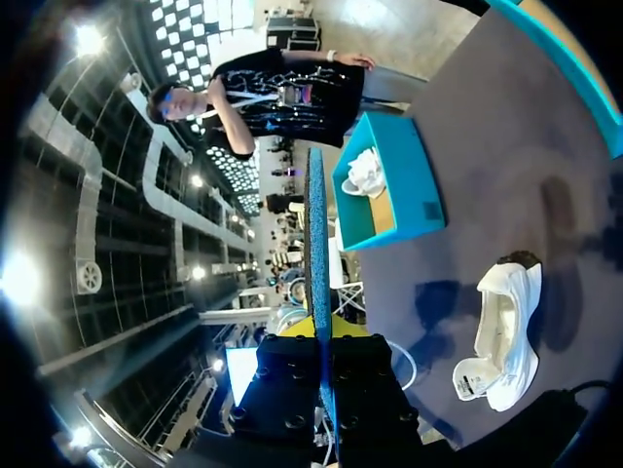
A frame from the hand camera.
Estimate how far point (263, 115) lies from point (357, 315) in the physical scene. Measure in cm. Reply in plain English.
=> They're about 307.6 centimeters apart.
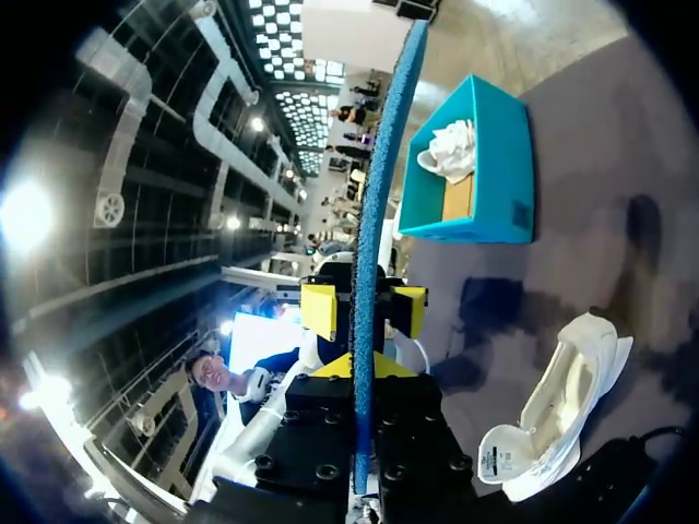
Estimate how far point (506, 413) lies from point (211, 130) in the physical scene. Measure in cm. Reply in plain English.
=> They're about 630.0 centimeters apart.
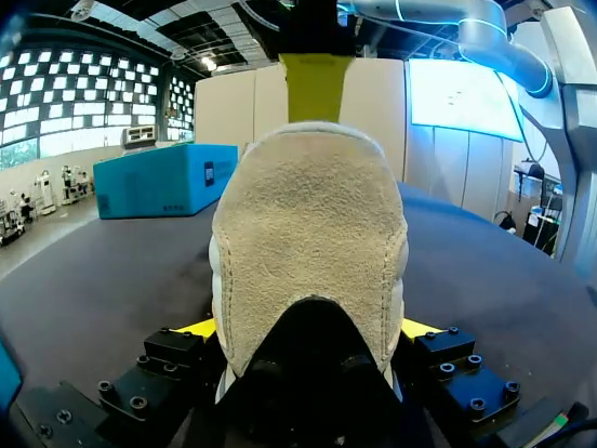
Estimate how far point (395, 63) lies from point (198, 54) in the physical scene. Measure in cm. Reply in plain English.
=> They're about 536.2 centimeters apart.
